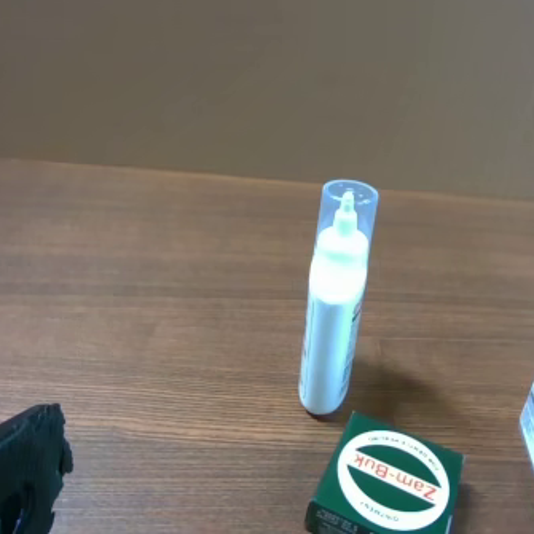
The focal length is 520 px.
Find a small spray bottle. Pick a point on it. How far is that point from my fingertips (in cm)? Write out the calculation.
Where the fingertips would meet: pixel (313, 432), depth ≈ 9.5 cm
Small spray bottle: pixel (346, 215), depth ≈ 27.1 cm
Ahead = object depth − fingertip depth = 27.1 − 9.5 = 17.6 cm
Right of the fingertips ≈ 1.6 cm
Down from the fingertips ≈ -5.1 cm
Total distance = √(ahead² + right² + down²) = √(17.6² + 1.6² + (-5.1)²) = 18.4 cm
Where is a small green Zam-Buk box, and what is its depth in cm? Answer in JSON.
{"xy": [389, 483], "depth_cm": 25.5}
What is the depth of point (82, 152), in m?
0.61
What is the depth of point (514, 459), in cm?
30.6
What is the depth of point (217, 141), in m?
0.61
